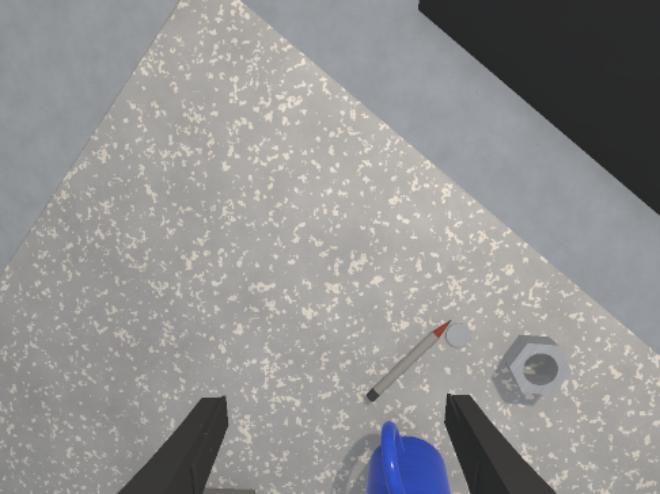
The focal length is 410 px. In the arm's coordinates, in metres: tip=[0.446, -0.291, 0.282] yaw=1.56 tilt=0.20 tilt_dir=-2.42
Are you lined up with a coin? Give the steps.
Coin: pixel (458, 334)
Going straight down, the gripper lands at: (370, 289)
Error right in the picture ≈ 0.070 m
Error up in the picture ≈ -0.034 m
Picture right, in the arm's axes = (cos(yaw), sin(yaw)) = (cos(1.56), sin(1.56)) = (0.011, 1.000)
Picture up, in the arm's axes = (-sin(yaw), cos(yaw)) = (-1.000, 0.011)
Move = error right × picture right + error up × picture up = 0.070 × (0.011, 1.000) + (-0.034) × (-1.000, 0.011) = (0.035, 0.070) m
New position = tip + move = (0.446, -0.291) + (0.035, 0.070) = (0.481, -0.221) m
Distance to move = √(0.035² + 0.070²) = 0.078 m
Lined up (within 0.02 m)? 0.078 ≥ 0.02, so no
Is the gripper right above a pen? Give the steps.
Pen: pixel (406, 363)
Going straight down, the gripper lands at: (370, 289)
Error right in the picture ≈ 0.031 m
Error up in the picture ≈ -0.057 m
Picture right, in the arm's axes = (cos(yaw), sin(yaw)) = (cos(1.56), sin(1.56)) = (0.011, 1.000)
Picture up, in the arm's axes = (-sin(yaw), cos(yaw)) = (-1.000, 0.011)
Move = error right × picture right + error up × picture up = 0.031 × (0.011, 1.000) + (-0.057) × (-1.000, 0.011) = (0.057, 0.030) m
New position = tip + move = (0.446, -0.291) + (0.057, 0.030) = (0.503, -0.261) m
Distance to move = √(0.057² + 0.030²) = 0.064 m
Lined up (within 0.02 m)? 0.064 ≥ 0.02, so no
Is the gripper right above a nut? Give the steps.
Nut: pixel (545, 376)
Going straight down, the gripper lands at: (370, 289)
Error right in the picture ≈ 0.136 m
Error up in the picture ≈ -0.063 m
Picture right, in the arm's axes = (cos(yaw), sin(yaw)) = (cos(1.56), sin(1.56)) = (0.011, 1.000)
Picture up, in the arm's axes = (-sin(yaw), cos(yaw)) = (-1.000, 0.011)
Move = error right × picture right + error up × picture up = 0.136 × (0.011, 1.000) + (-0.063) × (-1.000, 0.011) = (0.064, 0.135) m
New position = tip + move = (0.446, -0.291) + (0.064, 0.135) = (0.510, -0.156) m
Distance to move = √(0.064² + 0.135²) = 0.149 m
Lined up (within 0.02 m)? 0.149 ≥ 0.02, so no
